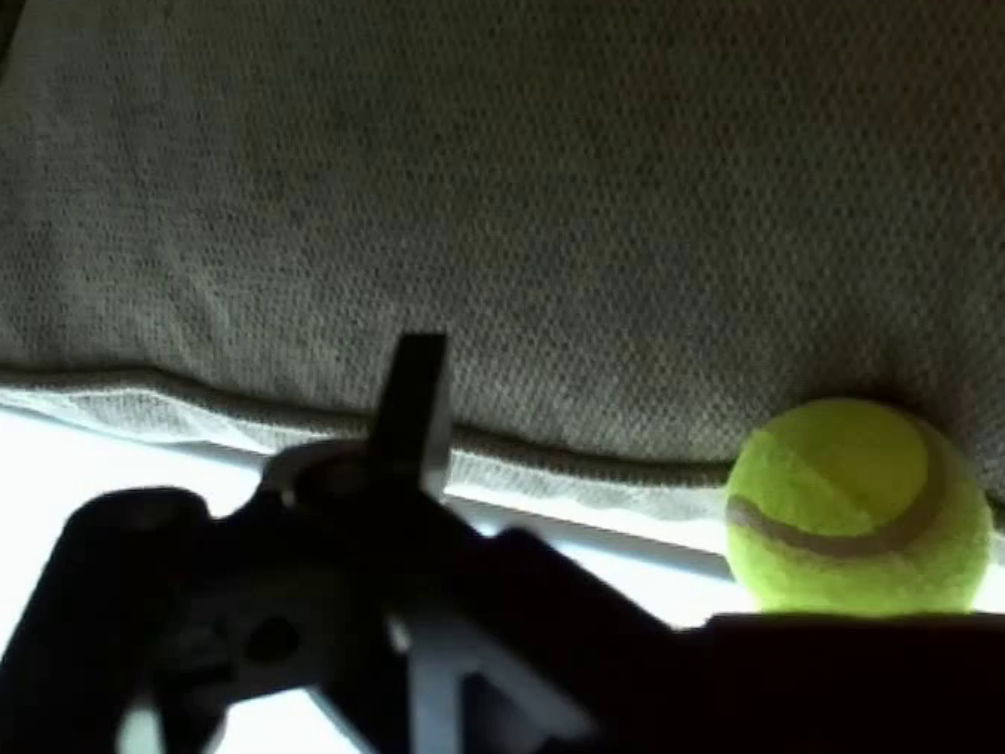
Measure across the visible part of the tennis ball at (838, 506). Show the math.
True span ≈ 6.0 cm
Edge pixels: (725, 506), (990, 506)
Span in pixels = 990 − 725 = 265 px
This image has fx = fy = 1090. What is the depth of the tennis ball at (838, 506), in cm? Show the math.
Distance = focal length × true span / span in pixels = 1090 × 6.0 / 265 = 24.7 cm
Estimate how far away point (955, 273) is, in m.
0.244
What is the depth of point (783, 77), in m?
0.253
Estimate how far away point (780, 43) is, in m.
0.254
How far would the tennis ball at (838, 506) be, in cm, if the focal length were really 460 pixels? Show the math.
Distance = focal length × true span / span in pixels = 460 × 6.0 / 265 = 10.4 cm
